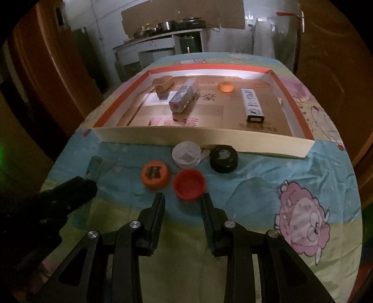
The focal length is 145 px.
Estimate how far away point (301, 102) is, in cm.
20.2
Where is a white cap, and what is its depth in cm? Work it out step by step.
Location: (186, 154)
Edges: (172, 154), (200, 154)
Size in the image = 200 - 172 = 28 px
Actual size ~ 3.0 cm
Distance = focal length * actual size / size in the image = 145 * 3.0 / 28 = 15.5 cm
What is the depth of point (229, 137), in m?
0.141
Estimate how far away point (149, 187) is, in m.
0.145
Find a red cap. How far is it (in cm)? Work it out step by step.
Location: (189, 184)
Edges: (177, 196), (201, 173)
Size in the image = sqrt((201 - 177)**2 + (196 - 173)**2) = 33 px
Actual size ~ 3.1 cm
Distance = focal length * actual size / size in the image = 145 * 3.1 / 33 = 13.6 cm
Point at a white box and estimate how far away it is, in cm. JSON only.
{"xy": [252, 105], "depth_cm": 18.3}
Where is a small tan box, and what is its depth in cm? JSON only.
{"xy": [162, 84], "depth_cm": 25.3}
